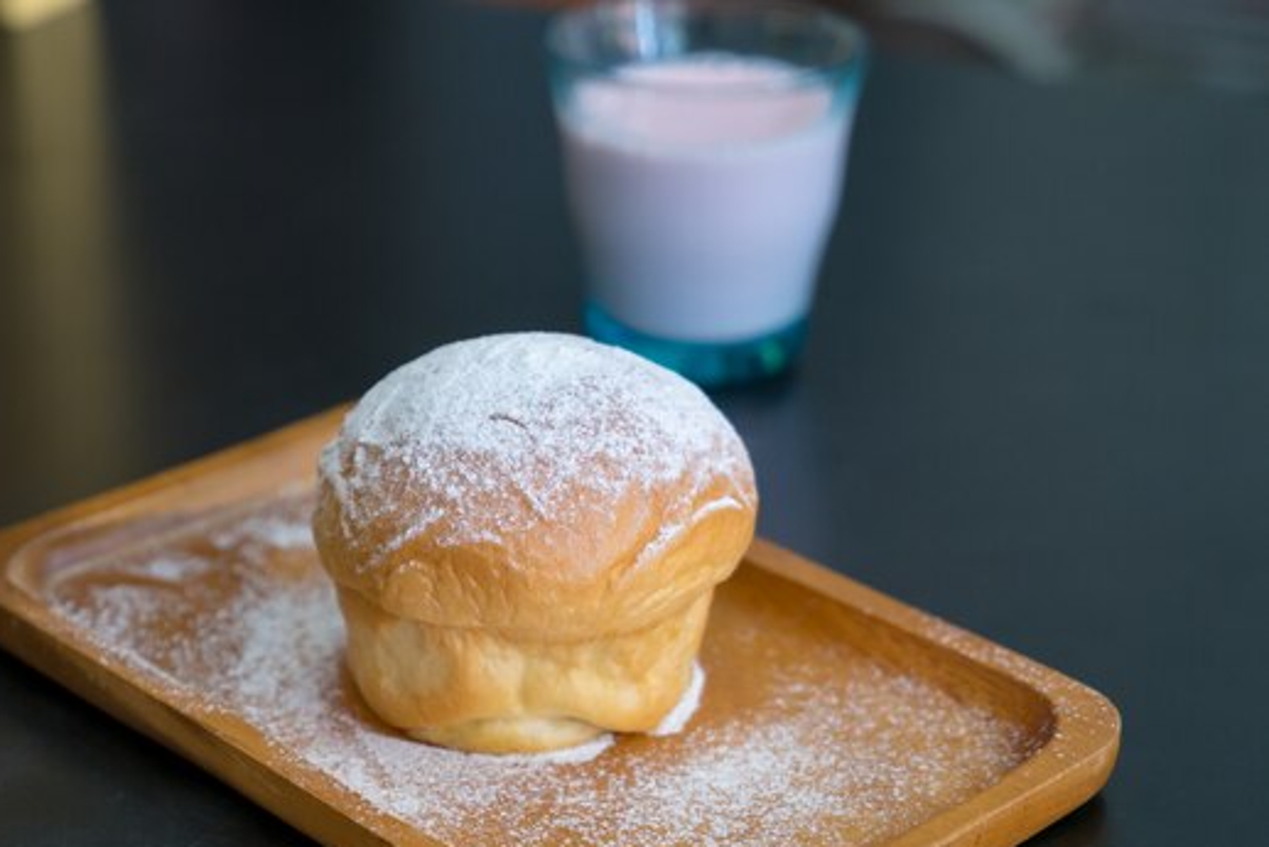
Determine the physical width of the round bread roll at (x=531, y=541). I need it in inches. 3.3
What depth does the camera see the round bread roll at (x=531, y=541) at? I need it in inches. 26.5
